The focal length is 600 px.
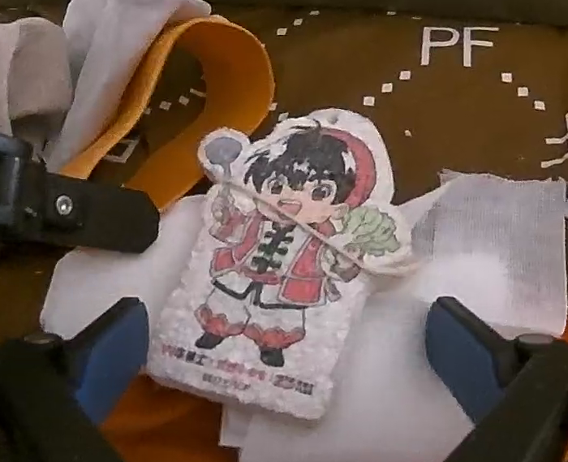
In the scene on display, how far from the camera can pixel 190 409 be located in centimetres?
16.3

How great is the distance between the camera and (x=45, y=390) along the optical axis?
0.250 feet

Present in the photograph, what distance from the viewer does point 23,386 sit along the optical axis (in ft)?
0.25

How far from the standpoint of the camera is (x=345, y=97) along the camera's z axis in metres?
0.24
